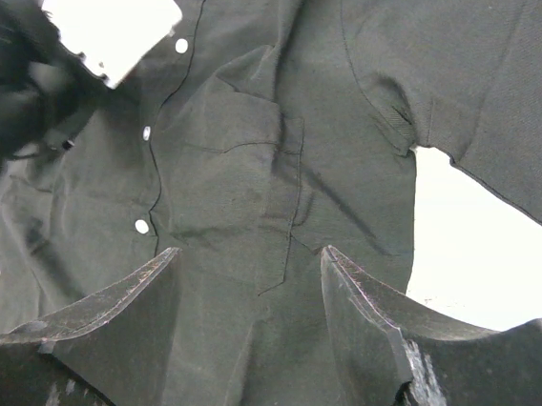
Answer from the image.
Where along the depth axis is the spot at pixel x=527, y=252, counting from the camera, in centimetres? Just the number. 19
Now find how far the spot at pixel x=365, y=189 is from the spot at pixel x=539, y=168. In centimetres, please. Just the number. 9
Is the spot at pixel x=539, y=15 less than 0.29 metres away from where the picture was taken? yes
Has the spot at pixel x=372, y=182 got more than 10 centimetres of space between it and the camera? yes
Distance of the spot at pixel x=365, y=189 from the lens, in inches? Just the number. 9
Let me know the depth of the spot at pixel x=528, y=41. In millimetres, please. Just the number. 204
